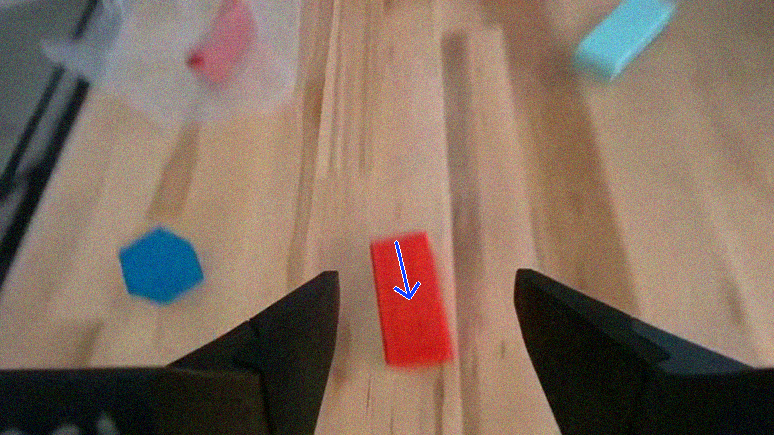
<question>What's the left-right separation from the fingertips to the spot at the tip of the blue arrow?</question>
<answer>Left 0.004 meters</answer>
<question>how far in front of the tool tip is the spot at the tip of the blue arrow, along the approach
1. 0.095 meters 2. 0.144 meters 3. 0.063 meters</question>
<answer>3.</answer>
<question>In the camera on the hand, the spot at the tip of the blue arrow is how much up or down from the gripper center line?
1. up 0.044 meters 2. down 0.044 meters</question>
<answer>2.</answer>
